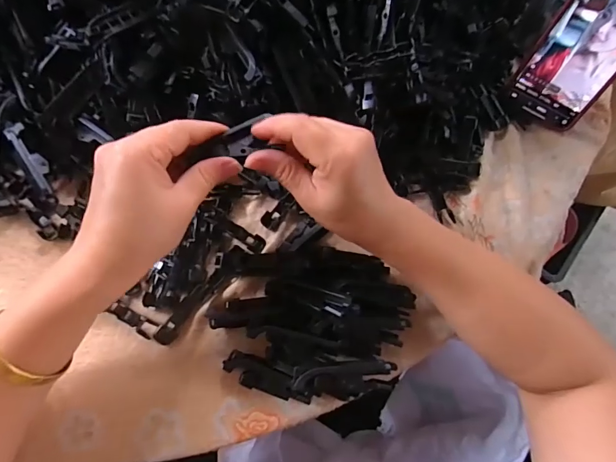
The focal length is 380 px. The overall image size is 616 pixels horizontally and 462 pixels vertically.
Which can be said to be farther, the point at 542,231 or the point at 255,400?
the point at 542,231

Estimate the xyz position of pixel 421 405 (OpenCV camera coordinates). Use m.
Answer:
(0.188, 0.286, 0.653)

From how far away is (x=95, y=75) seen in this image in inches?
12.70

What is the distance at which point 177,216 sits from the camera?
24.2cm

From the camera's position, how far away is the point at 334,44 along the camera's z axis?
1.033ft

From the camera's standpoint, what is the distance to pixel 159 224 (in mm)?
234

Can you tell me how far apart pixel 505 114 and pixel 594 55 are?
84 mm

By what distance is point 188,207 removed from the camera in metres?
0.246

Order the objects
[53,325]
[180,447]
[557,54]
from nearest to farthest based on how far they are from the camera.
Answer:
[53,325], [180,447], [557,54]

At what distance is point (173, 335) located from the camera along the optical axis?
1.030ft

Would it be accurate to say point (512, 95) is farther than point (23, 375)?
Yes

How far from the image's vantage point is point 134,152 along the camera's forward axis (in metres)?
0.221

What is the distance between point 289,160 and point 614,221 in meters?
1.159

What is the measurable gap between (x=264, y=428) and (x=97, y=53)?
1.096 ft

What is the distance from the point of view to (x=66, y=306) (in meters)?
0.225

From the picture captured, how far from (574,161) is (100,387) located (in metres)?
0.463

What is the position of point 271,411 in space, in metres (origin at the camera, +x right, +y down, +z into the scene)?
(-0.028, 0.137, 0.305)

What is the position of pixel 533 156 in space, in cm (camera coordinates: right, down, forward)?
(22.2, -7.5, 36.7)

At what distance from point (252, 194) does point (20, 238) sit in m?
0.204

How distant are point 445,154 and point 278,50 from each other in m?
0.176

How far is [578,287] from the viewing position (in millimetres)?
1105

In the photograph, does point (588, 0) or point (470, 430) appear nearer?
point (588, 0)

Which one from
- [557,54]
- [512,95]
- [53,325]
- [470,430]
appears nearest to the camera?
[53,325]
